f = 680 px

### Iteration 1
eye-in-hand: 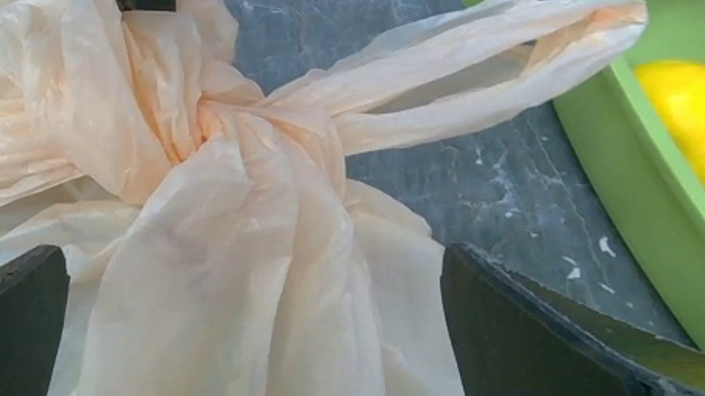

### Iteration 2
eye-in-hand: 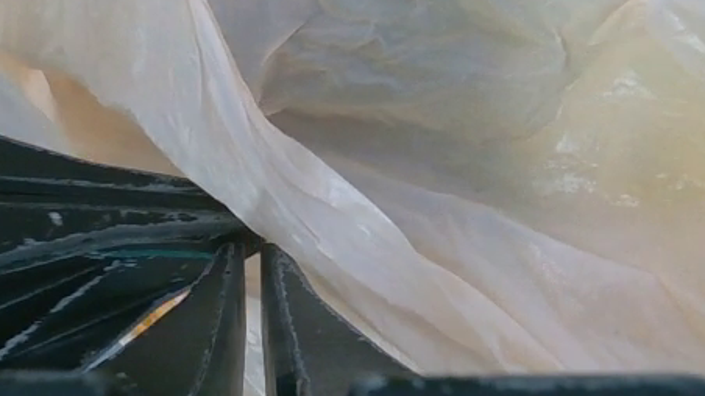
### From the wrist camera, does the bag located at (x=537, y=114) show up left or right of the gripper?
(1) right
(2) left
1

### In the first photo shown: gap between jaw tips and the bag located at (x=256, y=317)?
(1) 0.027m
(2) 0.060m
1

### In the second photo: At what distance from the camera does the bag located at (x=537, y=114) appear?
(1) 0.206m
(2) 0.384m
1

